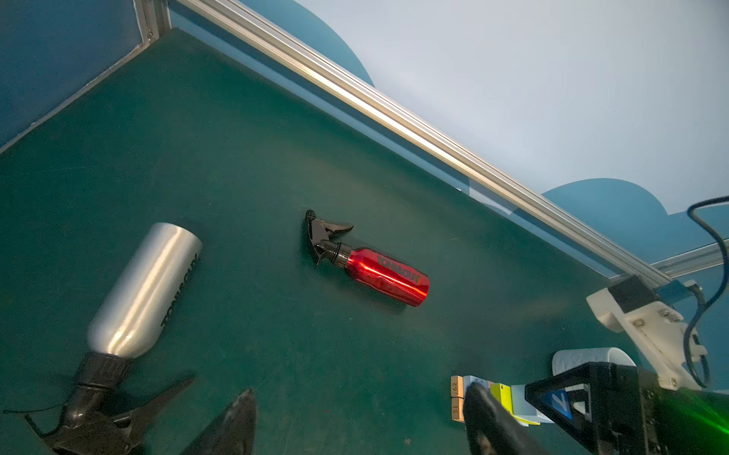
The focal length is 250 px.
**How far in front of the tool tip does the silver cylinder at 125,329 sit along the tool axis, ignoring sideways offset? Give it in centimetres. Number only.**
9.6

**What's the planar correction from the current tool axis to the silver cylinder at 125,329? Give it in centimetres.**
left by 18.3 and down by 5.5

